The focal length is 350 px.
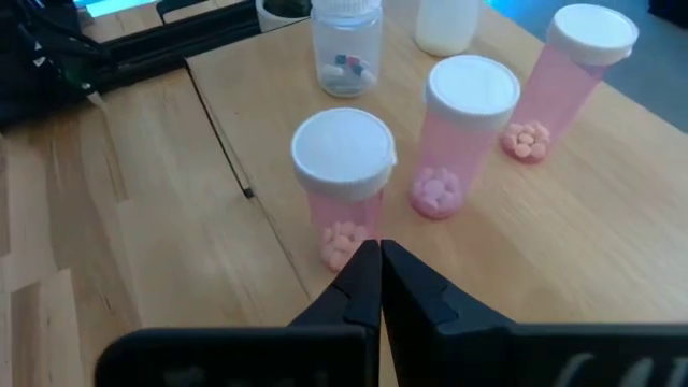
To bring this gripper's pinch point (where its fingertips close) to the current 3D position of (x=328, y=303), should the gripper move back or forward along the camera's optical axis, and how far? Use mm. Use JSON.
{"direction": "back", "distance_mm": 43}

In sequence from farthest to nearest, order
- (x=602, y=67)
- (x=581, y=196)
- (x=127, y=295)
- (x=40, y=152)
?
(x=40, y=152) > (x=127, y=295) > (x=581, y=196) > (x=602, y=67)

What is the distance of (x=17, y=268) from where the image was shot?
29.2 centimetres

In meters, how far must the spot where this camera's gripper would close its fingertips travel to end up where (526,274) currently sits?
0.063

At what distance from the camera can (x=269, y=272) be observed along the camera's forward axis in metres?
0.291

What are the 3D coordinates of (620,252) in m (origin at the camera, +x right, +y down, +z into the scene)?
(0.108, 0.023, 0.138)

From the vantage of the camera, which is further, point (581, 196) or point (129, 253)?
point (129, 253)

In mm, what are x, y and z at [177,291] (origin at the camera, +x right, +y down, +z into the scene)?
(-140, 79, 282)

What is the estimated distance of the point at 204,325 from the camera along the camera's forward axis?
26.6cm

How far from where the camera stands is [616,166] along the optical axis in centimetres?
16.2

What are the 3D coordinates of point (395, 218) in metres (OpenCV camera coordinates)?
(0.019, 0.010, 0.147)

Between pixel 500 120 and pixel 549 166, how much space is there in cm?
8.2

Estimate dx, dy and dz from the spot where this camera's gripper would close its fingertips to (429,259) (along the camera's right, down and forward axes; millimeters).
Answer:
(20, 7, 28)

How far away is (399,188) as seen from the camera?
0.514ft

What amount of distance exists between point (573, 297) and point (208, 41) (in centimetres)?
48.6

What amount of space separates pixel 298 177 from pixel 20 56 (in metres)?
0.454

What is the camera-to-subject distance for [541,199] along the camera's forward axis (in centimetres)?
15.2

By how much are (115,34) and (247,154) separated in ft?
1.515

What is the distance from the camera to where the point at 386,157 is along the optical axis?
8.7 cm

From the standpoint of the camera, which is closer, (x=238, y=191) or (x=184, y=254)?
(x=184, y=254)

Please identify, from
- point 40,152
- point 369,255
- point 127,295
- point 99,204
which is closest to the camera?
point 369,255

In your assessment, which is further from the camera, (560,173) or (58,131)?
(58,131)

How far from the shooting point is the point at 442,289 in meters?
0.072

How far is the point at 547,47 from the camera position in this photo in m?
0.124

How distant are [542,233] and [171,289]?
0.892 feet

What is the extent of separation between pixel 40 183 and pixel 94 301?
156 millimetres

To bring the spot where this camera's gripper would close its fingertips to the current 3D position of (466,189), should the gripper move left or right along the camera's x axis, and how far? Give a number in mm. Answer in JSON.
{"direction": "right", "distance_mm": 35}
